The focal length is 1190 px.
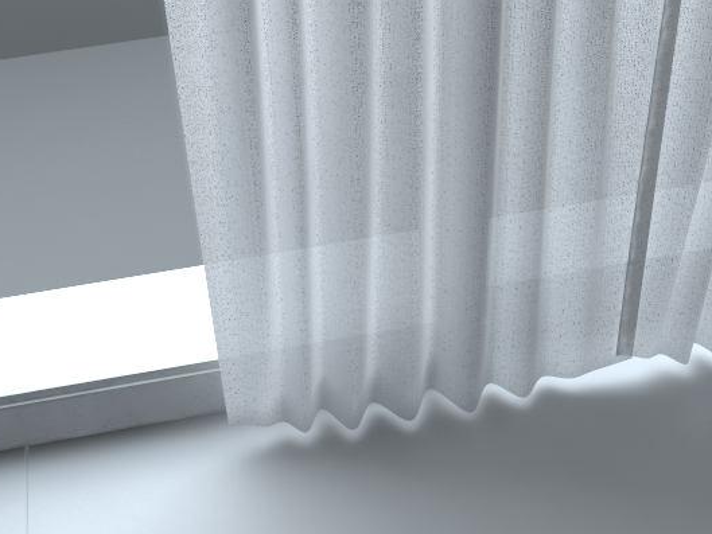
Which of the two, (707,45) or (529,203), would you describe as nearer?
(707,45)

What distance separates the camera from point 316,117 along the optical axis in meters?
1.51

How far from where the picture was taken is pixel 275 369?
1720 millimetres

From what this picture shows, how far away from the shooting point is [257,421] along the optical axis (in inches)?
69.6

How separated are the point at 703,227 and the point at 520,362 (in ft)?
1.07

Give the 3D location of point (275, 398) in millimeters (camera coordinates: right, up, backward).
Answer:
(-120, -195, -1758)

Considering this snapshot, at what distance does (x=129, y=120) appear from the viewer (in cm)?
155

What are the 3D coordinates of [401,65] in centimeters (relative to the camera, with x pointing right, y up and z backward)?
(6, 24, -144)

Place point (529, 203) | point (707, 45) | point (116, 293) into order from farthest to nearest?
point (116, 293) → point (529, 203) → point (707, 45)

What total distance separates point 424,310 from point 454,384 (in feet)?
0.51

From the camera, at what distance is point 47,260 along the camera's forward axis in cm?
166

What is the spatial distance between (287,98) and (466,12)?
0.24 metres

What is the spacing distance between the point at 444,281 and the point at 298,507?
1.26ft

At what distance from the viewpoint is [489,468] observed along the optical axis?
5.71 feet

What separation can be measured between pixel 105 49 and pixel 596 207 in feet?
2.24

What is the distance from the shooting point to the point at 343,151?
149 centimetres

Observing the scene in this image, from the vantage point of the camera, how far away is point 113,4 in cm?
145

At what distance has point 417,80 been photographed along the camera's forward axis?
144cm

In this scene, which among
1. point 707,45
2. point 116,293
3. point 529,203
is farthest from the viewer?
point 116,293

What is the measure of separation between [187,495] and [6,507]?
27 centimetres

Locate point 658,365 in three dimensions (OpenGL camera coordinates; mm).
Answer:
(476, -155, -1896)

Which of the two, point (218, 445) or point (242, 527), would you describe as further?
point (218, 445)

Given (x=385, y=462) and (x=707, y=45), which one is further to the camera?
(x=385, y=462)
